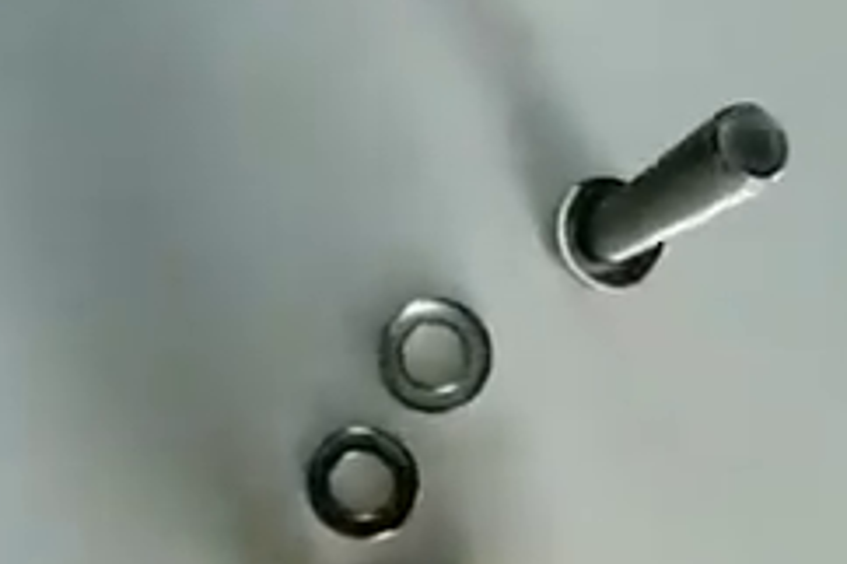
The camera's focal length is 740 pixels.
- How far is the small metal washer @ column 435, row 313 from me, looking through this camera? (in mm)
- 128 millimeters.
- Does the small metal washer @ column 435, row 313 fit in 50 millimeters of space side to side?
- Yes.
